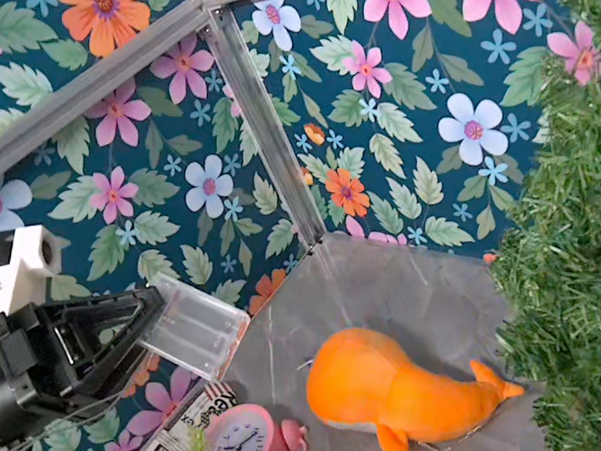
Prompt: depth from camera for the pink alarm clock located at <253, 450>
[mm] Just the number.
Response: 618

Prompt: From where this photo was taken, how far away is the point at <46, 163>? [mm] Just the number.
Response: 685

Prompt: Please compare the point at <146, 295> and the point at <306, 66> and say which is nearer to the camera.
Response: point at <146, 295>

Prompt: What depth would a depth sensor at the camera report for the point at <307, 447>? [mm] Just the number.
Response: 622

Prompt: If you measured straight from the point at <346, 236> to the pink alarm clock located at <253, 450> with a ruler, what would you get? [mm] Just the number.
Response: 409

Prompt: Depth estimate for the point at <358, 47>, please. [mm] Just the number.
Response: 683

Prompt: Which one is more in the foreground, the point at <355, 10> or the point at <346, 236>?
Response: point at <355, 10>

